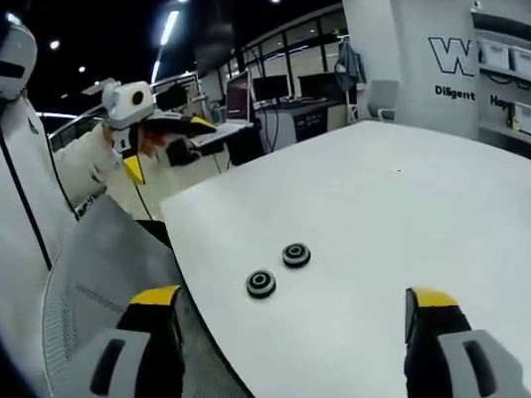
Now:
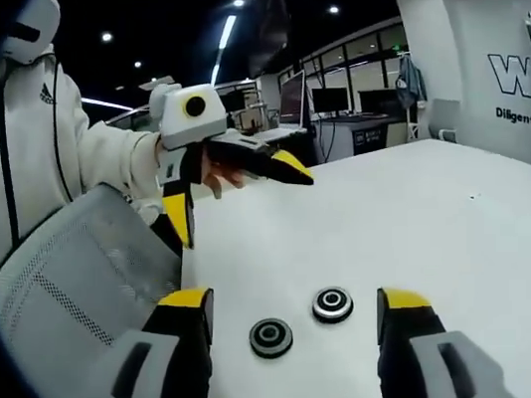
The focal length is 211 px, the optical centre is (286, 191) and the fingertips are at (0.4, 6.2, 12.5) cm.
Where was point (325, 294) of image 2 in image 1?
[290, 248]
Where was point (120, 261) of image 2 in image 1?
[128, 254]
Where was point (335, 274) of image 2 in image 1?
[294, 235]
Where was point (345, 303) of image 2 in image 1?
[304, 253]
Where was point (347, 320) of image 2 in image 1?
[308, 264]
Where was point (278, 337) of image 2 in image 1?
[266, 281]
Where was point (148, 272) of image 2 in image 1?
[149, 259]
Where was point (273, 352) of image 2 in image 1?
[263, 292]
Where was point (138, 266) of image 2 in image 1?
[140, 255]
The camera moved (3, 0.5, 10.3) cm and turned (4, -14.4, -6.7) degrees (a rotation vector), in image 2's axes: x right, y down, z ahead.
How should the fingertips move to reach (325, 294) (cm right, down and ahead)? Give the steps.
In image 1: (290, 248)
Lens distortion: too large to triangulate
Depth ≈ 20.3 cm
Right of the camera ≈ 4.1 cm
Down from the camera ≈ 10.9 cm
From the fingertips = (right, down, depth) - fingertips = (4.1, 10.9, 20.3) - (0.4, 6.2, 12.5) = (3.7, 4.7, 7.8) cm
Would closing now pinch that exact spot? no
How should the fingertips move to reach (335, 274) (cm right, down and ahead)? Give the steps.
In image 1: (294, 235)
Lens distortion: too large to triangulate
Depth ≈ 25.2 cm
Right of the camera ≈ 6.3 cm
Down from the camera ≈ 10.6 cm
From the fingertips = (right, down, depth) - fingertips = (6.3, 10.6, 25.2) - (0.4, 6.2, 12.5) = (5.9, 4.4, 12.7) cm
Would closing now pinch that exact spot? no
